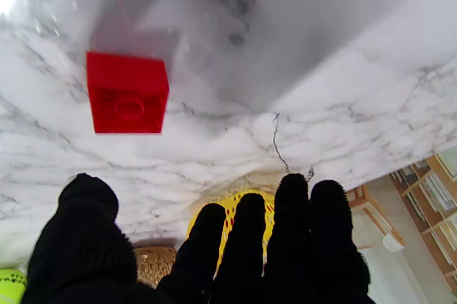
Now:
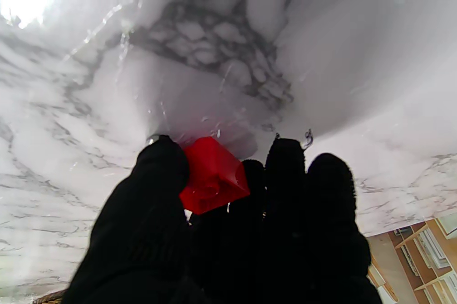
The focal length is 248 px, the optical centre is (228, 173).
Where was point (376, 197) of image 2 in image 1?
[367, 128]
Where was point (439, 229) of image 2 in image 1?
[444, 172]
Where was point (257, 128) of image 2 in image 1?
[224, 41]
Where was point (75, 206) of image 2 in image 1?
[69, 153]
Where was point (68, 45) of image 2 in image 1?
out of view
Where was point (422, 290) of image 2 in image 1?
[430, 233]
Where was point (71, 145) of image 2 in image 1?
[49, 74]
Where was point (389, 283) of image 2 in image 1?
[396, 230]
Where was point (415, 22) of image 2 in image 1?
out of view
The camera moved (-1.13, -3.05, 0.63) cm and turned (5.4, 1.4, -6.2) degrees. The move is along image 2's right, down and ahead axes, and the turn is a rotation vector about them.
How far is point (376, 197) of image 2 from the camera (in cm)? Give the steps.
Match in image 1: (367, 128)
Lens distortion: small
Without the rotation = (367, 128) rotated by (-5.4, -1.4, 6.2) degrees = (361, 167)
Disparity in y = 167 − 197 = -30 px
Pixels from centre = 167 − 173 = -6 px
Depth = (focal length × move down − pixels from centre × move ahead) / disparity = (248 × (-3.05) − (-6) × 0.63) / (-30) = (-756.4 − (-3.78)) / (-30) = -752.62 / (-30) = 25.1 cm
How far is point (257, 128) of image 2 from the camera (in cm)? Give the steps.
Match in image 1: (224, 41)
Lens distortion: small
Without the rotation = (224, 41) rotated by (-5.4, -1.4, 6.2) degrees = (231, 70)
Disparity in y = 70 − 128 = -58 px
Pixels from centre = 70 − 173 = -103 px
Depth = (focal length × move down − pixels from centre × move ahead) / disparity = (248 × (-3.05) − (-103) × 0.63) / (-58) = (-756.4 − (-64.89)) / (-58) = -691.51 / (-58) = 11.9 cm
